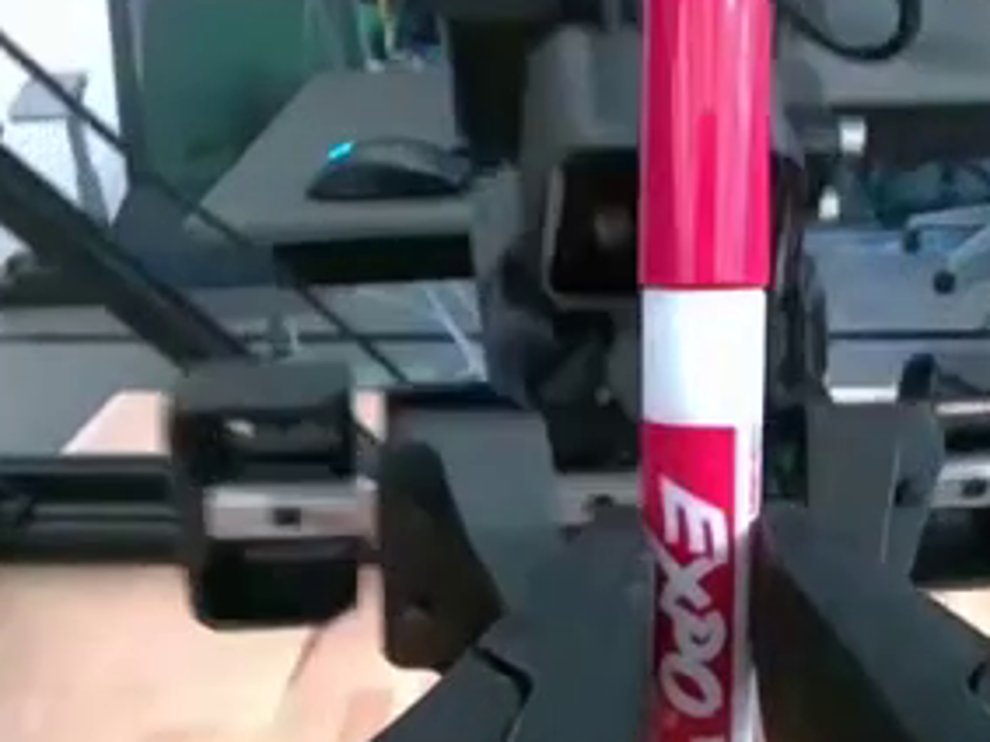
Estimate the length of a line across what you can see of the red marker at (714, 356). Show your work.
Actual size ≈ 1.1 cm
Edge pixels: (641, 356), (763, 357)
Size in pixels = sqrt((763 - 641)^2 + (357 - 356)^2) = 122 px
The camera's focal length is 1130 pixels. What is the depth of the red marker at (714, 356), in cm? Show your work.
Depth = focal length * actual size / size in pixels = 1130 * 1.1 / 122 = 10.2 cm
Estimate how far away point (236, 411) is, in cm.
20.7
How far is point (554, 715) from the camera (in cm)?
6.6
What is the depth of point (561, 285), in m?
0.23
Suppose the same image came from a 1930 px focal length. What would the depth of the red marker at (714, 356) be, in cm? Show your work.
Depth = focal length * actual size / size in pixels = 1930 * 1.1 / 122 = 17.4 cm
